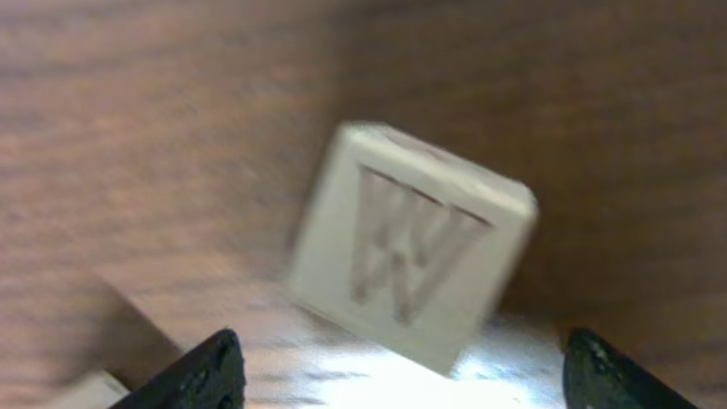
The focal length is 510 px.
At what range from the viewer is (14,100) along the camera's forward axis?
0.129m

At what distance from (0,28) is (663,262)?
0.525ft

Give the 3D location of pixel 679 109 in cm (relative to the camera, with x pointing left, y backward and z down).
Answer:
(-5.9, -8.9, -1.8)

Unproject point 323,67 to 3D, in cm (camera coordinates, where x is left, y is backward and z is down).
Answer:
(0.8, -10.7, -2.9)

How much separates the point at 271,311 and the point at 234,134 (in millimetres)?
41

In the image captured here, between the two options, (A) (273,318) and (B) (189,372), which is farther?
(A) (273,318)

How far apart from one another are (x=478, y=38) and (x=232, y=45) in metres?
0.053

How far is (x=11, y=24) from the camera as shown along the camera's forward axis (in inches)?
4.98

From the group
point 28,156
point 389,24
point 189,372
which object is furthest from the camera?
point 28,156

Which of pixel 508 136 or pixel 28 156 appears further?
pixel 28 156

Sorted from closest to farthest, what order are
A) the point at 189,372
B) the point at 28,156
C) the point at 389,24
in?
the point at 189,372 → the point at 389,24 → the point at 28,156

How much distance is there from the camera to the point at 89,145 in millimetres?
125

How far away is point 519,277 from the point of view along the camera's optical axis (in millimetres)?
102

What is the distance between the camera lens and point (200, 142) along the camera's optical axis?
0.384ft

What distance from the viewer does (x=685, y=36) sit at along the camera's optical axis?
8.8 centimetres

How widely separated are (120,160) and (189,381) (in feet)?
0.219

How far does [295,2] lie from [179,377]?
0.248ft

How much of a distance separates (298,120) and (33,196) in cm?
7.4

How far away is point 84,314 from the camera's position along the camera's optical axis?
0.132m

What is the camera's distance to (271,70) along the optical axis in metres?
0.110

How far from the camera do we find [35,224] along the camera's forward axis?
0.133 m

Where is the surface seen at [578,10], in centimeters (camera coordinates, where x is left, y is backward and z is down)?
(-4.1, -9.2, -3.7)

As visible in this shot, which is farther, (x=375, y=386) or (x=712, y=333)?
(x=375, y=386)
